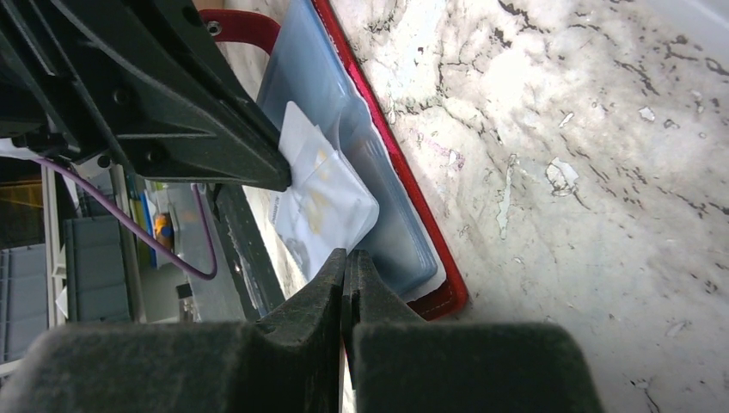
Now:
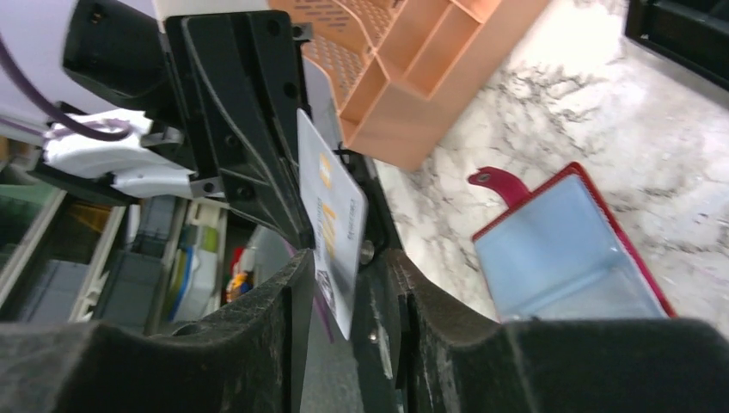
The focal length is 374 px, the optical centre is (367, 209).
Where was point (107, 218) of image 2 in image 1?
[41, 191]
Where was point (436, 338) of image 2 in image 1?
on the gripper
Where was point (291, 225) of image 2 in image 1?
moved
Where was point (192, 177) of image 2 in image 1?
moved
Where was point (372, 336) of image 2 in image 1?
[237, 268]
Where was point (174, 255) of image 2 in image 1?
[128, 207]
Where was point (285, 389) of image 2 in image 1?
on the gripper
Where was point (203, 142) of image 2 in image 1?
moved
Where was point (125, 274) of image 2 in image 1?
[82, 241]
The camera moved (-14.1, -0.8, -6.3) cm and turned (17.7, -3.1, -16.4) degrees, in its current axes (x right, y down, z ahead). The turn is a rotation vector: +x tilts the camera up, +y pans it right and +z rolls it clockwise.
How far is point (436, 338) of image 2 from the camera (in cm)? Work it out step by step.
Same point in image 1: it moves with the camera, so can't triangulate
Depth: about 6.1 cm
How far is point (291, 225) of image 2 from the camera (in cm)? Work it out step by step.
Same point in image 1: it moved, so can't triangulate
Depth: about 16.3 cm
